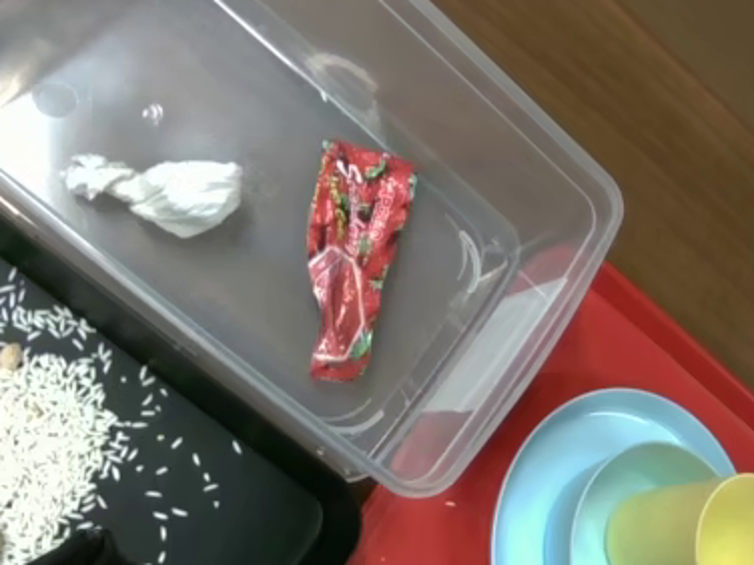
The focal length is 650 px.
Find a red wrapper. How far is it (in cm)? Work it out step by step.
Position in the image: (367, 179)
Opposite edges: (322, 380), (373, 151)
Apparent span = sqrt((373 - 322)^2 + (380 - 151)^2) = 235 px
Actual span ≈ 13.2 cm
Distance from the camera = focal length * actual span / apparent span = 650 * 13.2 / 235 = 36.5 cm
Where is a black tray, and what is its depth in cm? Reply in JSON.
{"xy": [277, 535], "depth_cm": 32.0}
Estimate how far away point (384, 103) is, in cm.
37.7
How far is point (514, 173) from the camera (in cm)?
35.2
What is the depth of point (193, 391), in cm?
31.4
